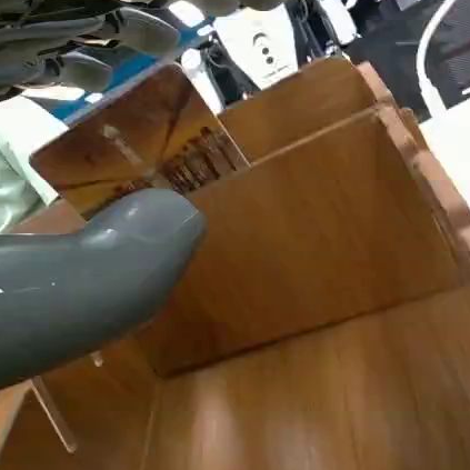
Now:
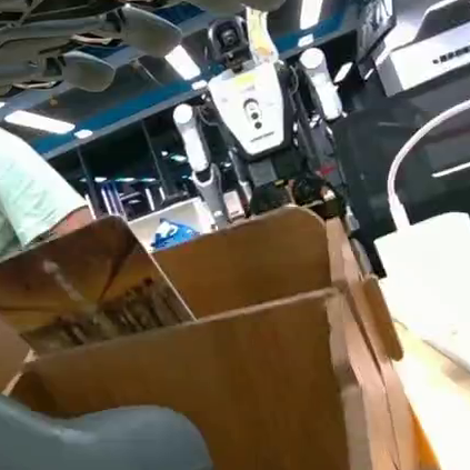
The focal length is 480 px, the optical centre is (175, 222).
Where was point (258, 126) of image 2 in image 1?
[270, 61]
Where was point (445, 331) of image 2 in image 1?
out of view
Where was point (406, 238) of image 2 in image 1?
[444, 122]
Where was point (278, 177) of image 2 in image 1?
hidden
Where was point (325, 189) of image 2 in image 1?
hidden
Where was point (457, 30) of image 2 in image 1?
out of view
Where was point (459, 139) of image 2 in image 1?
out of view
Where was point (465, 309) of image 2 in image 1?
out of view
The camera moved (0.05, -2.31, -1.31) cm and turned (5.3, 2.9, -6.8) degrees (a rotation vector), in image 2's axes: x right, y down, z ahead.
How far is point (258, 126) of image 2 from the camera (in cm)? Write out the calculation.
Match in image 1: (270, 61)
Lens distortion: small
With the camera's turn undone = (270, 61) rotated by (-5.3, -2.9, 6.8) degrees = (258, 121)
Parallax in y = 121 - 126 = -5 px, too small to triangulate
Depth: about 218.6 cm
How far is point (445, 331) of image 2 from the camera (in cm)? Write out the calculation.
Match in image 1: out of view, so can't triangulate
Depth: about 28.6 cm
